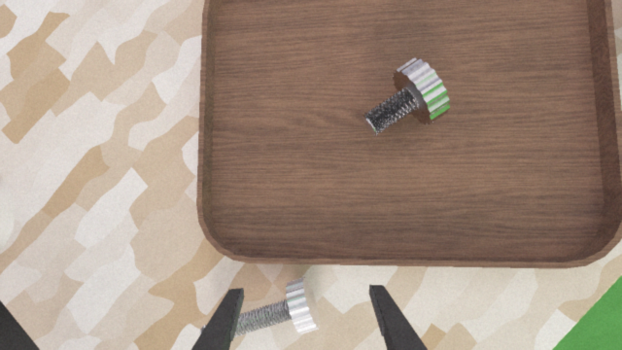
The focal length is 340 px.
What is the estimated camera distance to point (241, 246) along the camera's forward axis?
283 mm

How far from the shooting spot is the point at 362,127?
28.1 cm

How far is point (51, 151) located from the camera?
1.038 ft

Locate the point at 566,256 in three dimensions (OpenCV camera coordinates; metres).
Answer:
(0.190, 0.061, 0.253)

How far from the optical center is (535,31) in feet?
0.89

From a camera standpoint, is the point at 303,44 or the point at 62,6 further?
the point at 62,6

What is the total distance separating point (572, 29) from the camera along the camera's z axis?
26.9cm

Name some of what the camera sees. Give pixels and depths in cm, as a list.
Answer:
- bolt (411,96): 24.6 cm
- tray (412,181): 27.2 cm

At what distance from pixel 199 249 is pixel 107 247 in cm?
8.6

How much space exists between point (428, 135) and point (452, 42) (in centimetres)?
8.0

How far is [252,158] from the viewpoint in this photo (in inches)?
11.40

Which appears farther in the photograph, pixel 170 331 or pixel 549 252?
pixel 170 331

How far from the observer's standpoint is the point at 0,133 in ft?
1.06

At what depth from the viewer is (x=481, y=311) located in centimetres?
26.0

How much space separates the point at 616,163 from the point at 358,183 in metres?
0.18

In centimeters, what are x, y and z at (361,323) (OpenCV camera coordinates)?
(4.0, 11.8, 26.9)

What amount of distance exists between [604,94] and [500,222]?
0.12 m

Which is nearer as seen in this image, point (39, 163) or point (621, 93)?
point (621, 93)
